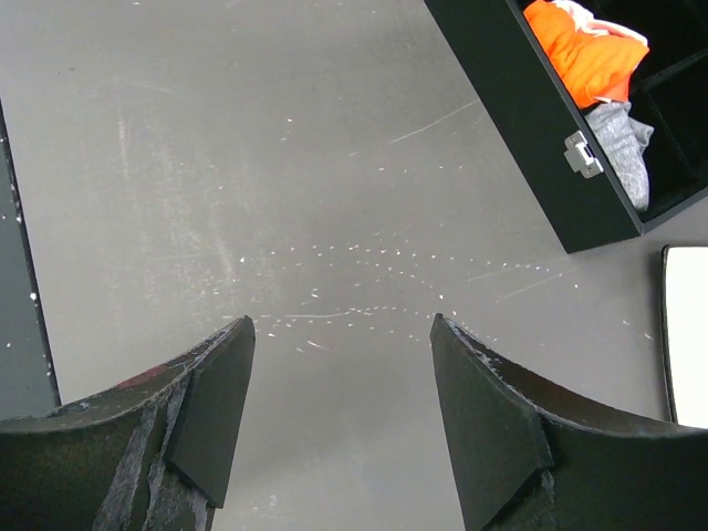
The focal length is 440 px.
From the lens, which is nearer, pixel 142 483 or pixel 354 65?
pixel 142 483

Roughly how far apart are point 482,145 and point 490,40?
7.6 cm

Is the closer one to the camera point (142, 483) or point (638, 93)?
point (142, 483)

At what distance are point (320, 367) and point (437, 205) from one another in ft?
0.497

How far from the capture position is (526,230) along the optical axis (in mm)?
346

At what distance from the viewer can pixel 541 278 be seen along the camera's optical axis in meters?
0.342

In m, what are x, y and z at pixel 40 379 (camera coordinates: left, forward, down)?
(0.203, 0.277, 0.072)

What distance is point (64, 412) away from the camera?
0.072 metres

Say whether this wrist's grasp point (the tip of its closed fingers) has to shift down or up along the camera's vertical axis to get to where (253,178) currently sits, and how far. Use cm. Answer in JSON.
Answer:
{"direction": "up", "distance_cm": 8.6}

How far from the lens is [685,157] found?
31.8 cm

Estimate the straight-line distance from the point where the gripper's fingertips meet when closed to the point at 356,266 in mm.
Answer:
173

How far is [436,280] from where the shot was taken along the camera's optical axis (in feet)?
1.077

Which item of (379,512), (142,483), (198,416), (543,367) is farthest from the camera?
(543,367)

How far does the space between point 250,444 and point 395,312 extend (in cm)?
13.6

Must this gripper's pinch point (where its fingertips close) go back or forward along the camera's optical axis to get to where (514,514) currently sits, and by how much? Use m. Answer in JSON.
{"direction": "back", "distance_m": 0.071}

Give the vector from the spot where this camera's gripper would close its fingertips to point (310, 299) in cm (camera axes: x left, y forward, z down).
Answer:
(2.8, 16.3, 0.1)

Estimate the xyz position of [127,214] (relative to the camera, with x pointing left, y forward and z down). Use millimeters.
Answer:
(157, 300, -38)

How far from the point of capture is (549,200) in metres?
0.338

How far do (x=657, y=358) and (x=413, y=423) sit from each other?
0.212 metres

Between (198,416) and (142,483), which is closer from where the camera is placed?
(142,483)

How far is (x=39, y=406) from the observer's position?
0.275m

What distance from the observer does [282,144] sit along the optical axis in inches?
12.73

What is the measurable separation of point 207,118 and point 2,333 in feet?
0.646

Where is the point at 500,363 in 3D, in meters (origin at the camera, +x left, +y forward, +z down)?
(-0.035, 0.103, 0.023)

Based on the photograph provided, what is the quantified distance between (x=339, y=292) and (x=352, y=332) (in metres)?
0.030

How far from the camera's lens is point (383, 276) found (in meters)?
0.322

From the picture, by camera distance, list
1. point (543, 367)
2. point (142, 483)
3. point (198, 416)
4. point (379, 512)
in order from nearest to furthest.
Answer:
point (142, 483) → point (198, 416) → point (379, 512) → point (543, 367)
